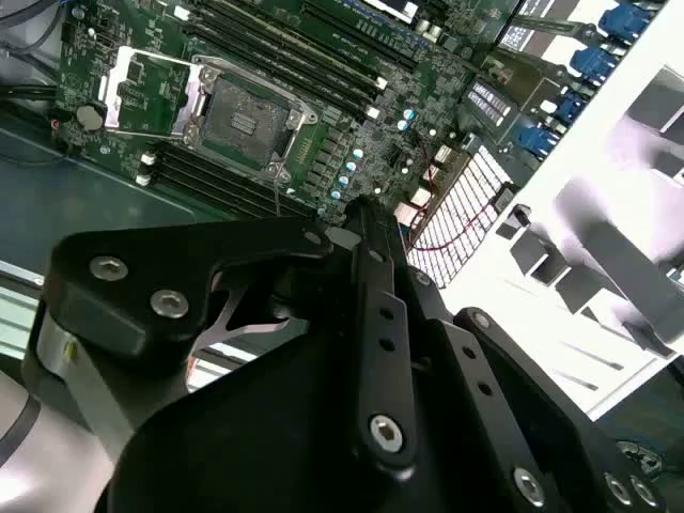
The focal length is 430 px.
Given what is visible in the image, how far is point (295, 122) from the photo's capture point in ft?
1.088

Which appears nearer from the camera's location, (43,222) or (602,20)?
(602,20)

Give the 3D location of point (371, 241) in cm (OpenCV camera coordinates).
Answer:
(1.0, -0.4, 13.5)

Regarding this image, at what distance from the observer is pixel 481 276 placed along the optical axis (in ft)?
0.743

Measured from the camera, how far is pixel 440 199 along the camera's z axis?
329mm

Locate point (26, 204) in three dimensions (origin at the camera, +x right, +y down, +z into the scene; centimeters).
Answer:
(-21.6, -3.3, 28.7)

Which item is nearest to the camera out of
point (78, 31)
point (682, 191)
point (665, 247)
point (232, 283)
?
point (232, 283)

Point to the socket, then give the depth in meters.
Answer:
(244, 119), 0.334 meters

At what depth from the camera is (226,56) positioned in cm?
31.2

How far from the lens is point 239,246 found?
0.099 metres

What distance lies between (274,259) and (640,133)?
0.370 m

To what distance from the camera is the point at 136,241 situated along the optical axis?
0.282 feet

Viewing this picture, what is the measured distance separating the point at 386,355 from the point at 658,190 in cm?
40.3

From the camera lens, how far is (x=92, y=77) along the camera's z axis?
32.5 centimetres

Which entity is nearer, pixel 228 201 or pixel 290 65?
pixel 290 65

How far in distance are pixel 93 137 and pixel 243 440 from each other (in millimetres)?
367

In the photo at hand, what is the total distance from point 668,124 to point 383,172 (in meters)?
0.211

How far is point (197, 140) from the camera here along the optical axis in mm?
344
